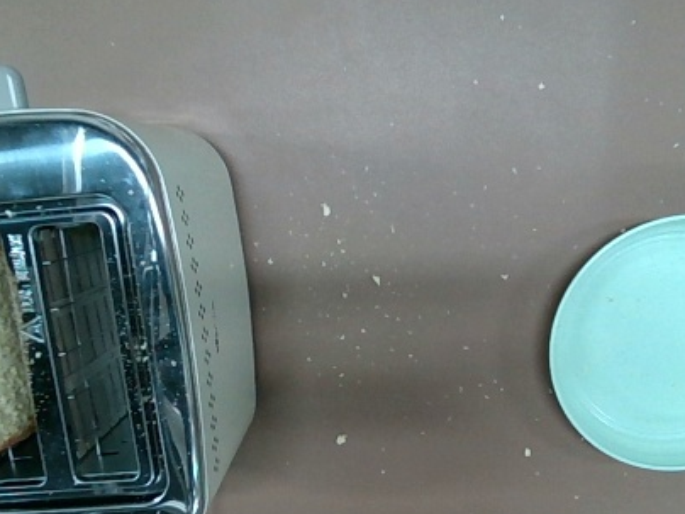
What depth would a depth sensor at the camera report for the pale green plate at (x=684, y=340)? I need it in cm.
Answer:
~49.9 cm
From this vantage point, how far off is the toaster at (x=60, y=340)? I need it in cm.
Answer:
~34.6 cm
Which sits in front relative to the camera, the point at (x=161, y=374) or the point at (x=146, y=44)?
Answer:
the point at (x=161, y=374)
Where along the depth axis is the point at (x=655, y=195), counting from the camera? I need it in cm.
Answer:
~49.0 cm
Depth of the point at (x=558, y=240) from the viewer? I need it in cm.
Answer:
~49.8 cm
